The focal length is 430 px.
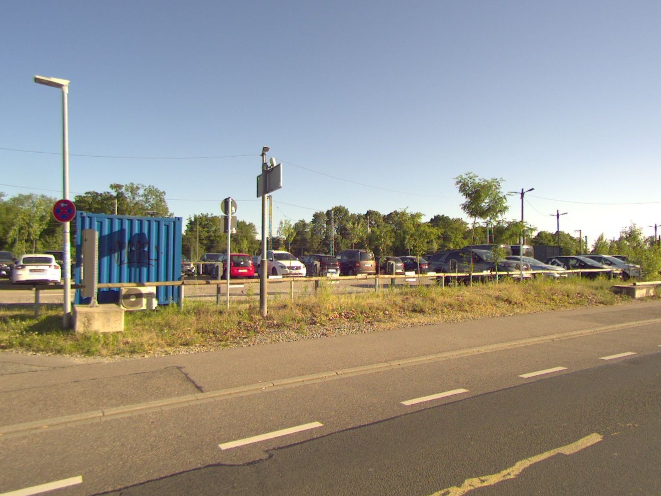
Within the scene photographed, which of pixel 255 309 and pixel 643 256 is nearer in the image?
pixel 255 309

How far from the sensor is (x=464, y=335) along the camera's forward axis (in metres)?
8.61

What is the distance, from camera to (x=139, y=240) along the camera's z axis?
1051cm

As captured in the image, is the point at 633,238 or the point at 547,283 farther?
the point at 633,238

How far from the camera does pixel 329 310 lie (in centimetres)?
1002

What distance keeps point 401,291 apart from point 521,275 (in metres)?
5.88

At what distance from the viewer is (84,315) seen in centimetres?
744

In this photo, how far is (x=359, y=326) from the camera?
917cm

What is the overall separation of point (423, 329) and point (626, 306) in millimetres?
8515

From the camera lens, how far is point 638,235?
921 inches

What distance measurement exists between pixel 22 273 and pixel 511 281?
19562mm

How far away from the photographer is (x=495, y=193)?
15763mm

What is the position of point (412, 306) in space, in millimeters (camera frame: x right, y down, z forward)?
(2133, 1474, 11273)

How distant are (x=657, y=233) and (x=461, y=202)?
16.6 metres

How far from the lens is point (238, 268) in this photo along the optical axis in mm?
24110

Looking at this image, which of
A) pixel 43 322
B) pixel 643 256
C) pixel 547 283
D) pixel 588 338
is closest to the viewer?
pixel 43 322

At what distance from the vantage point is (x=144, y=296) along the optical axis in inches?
397

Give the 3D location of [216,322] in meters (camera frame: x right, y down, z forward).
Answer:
(-2.37, 1.48, 8.71)

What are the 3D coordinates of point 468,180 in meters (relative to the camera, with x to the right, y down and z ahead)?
(4.84, -2.29, 15.23)

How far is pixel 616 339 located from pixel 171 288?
9.94 metres

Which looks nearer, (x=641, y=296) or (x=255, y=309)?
(x=255, y=309)

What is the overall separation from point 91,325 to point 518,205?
45802 millimetres

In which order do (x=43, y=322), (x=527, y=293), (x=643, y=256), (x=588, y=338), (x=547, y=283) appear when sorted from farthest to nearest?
(x=643, y=256)
(x=547, y=283)
(x=527, y=293)
(x=588, y=338)
(x=43, y=322)
